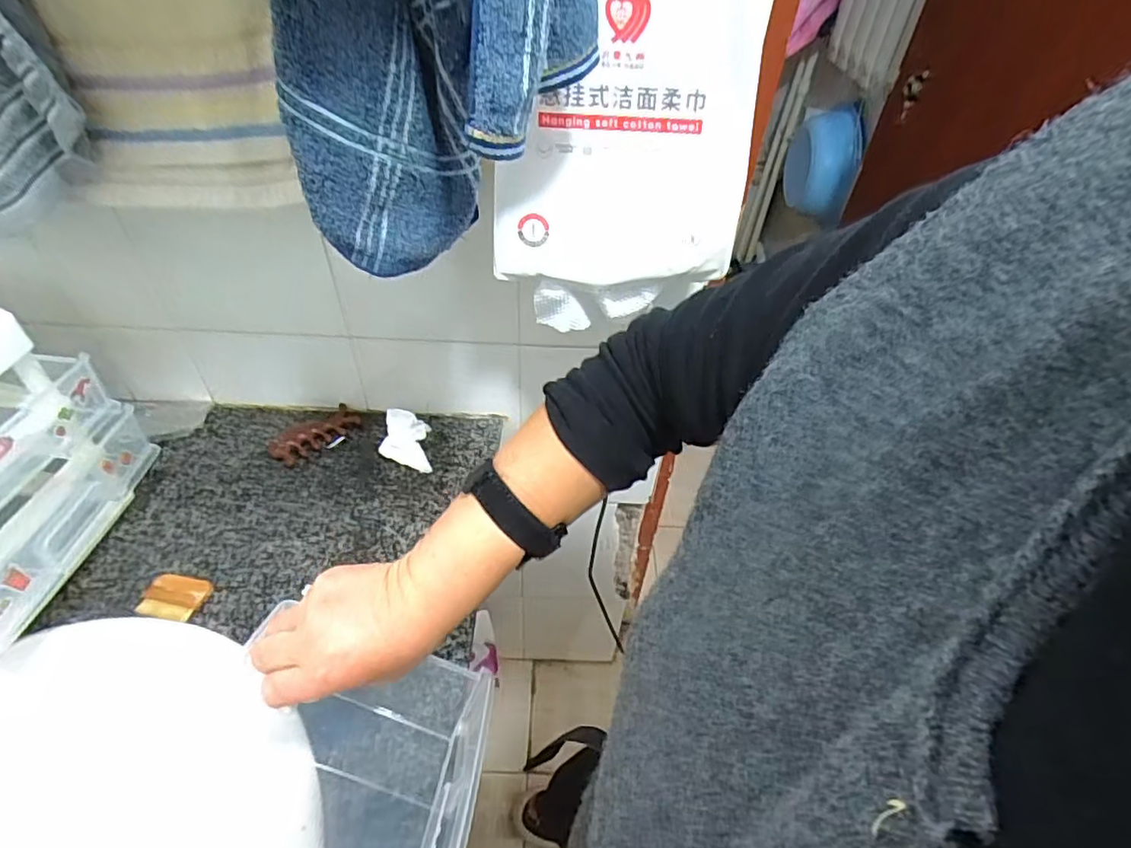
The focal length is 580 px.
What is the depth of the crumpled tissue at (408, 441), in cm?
71.8
